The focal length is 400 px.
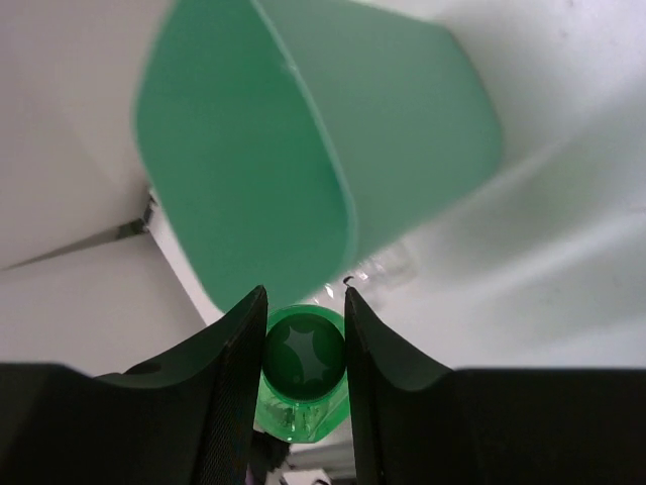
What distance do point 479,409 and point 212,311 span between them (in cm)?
96.7

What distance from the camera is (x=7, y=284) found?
859 mm

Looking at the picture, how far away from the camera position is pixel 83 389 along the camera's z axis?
0.135 ft

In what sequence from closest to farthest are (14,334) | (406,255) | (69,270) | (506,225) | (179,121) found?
1. (179,121)
2. (506,225)
3. (406,255)
4. (14,334)
5. (69,270)

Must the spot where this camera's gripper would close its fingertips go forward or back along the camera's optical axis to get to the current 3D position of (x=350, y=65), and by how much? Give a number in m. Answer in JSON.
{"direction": "forward", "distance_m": 0.079}

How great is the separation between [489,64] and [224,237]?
0.297 m

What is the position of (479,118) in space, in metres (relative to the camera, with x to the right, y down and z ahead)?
(0.141, -0.117, 0.355)

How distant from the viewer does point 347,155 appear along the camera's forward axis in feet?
0.668

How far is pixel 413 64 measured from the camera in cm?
28.9

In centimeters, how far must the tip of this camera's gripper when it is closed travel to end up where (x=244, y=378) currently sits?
4.8

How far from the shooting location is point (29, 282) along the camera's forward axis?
88.3 centimetres

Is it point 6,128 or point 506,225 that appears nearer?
point 506,225

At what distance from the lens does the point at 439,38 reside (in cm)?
35.2

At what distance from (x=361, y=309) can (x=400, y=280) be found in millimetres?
423

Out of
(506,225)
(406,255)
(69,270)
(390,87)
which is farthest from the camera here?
(69,270)

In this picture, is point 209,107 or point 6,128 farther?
point 6,128

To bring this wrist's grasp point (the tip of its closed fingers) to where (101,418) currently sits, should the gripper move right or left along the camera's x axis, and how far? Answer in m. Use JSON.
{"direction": "left", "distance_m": 0.019}

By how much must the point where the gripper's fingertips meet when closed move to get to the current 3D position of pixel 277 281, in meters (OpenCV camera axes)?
(-0.036, 0.013, 0.212)

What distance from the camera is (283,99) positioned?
1.345 feet

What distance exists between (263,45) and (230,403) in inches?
12.06

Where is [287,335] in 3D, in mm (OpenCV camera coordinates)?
(-12, 29, 132)

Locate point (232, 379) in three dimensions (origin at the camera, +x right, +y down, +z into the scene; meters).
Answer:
(-0.022, 0.031, 0.094)

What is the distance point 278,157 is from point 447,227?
0.208m

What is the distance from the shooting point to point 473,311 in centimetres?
46.9

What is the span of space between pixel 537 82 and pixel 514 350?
11.21 inches

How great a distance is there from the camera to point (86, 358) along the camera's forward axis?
2.888 ft

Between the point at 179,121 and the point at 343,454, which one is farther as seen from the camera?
the point at 343,454
